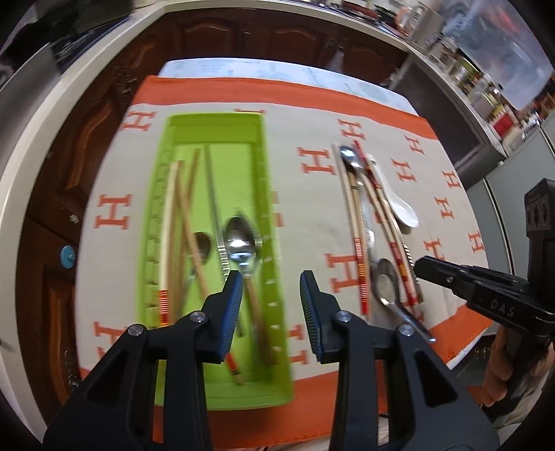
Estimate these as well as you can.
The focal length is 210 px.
- How far apart, point to point, are the point at (419, 354) and the point at (318, 279)? [m] Number only.
= 0.165
- What is the distance between the point at (233, 352) and the point at (217, 47), measured point to point? [m] Number only.
= 0.959
- Tell me whether the point at (318, 279) is closer to the camera than the point at (419, 354). (Y/N)
= N
